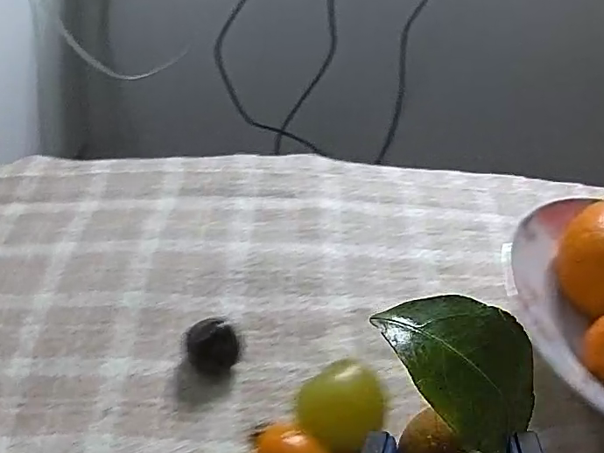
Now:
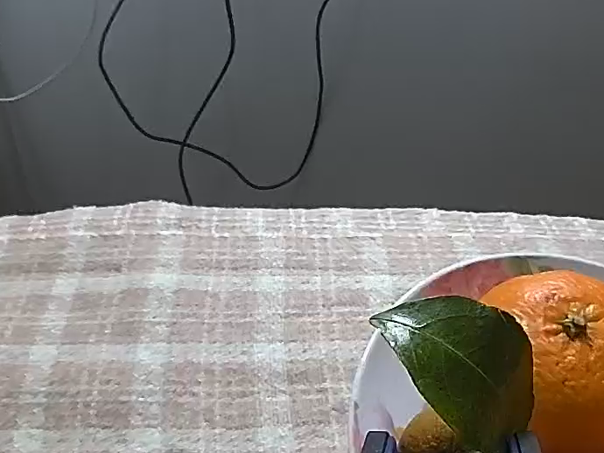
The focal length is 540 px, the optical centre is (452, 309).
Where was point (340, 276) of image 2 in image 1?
[465, 212]
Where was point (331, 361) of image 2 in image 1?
[469, 261]
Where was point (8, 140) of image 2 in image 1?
[113, 118]
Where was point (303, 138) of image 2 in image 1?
[384, 133]
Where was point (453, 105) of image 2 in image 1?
[512, 111]
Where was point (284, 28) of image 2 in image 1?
[376, 37]
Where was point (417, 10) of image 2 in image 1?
[486, 28]
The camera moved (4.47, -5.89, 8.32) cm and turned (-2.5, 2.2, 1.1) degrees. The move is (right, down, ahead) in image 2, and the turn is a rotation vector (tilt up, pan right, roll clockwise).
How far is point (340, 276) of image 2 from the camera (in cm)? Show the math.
In image 1: (465, 212)
Lens distortion: small
With the camera's turn undone = (465, 212) rotated by (2.5, -2.2, -1.1) degrees = (442, 187)
Shift in x = 442 − 340 = 102 px
Pixels from centre = 442 − 452 = -10 px
Depth = (focal length × move right − pixels from centre × move ahead) ÷ shift = (540 × 4.47 − (-10) × 8.32) ÷ 102 = (2413.8 − (-83.2)) ÷ 102 = 2497 ÷ 102 = 24.5 cm
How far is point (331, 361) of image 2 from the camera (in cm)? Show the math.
In image 1: (469, 261)
Lens distortion: small
With the camera's turn undone = (469, 261) rotated by (2.5, -2.2, -1.1) degrees = (447, 237)
Shift in y = 237 − 361 = -124 px
Pixels from centre = 237 − 309 = -72 px
Depth = (focal length × move down − pixels from centre × move ahead) ÷ shift = (540 × (-5.89) − (-72) × 8.32) ÷ (-124) = (-3180.6 − (-599.04)) ÷ (-124) = -2581.56 ÷ (-124) = 20.8 cm
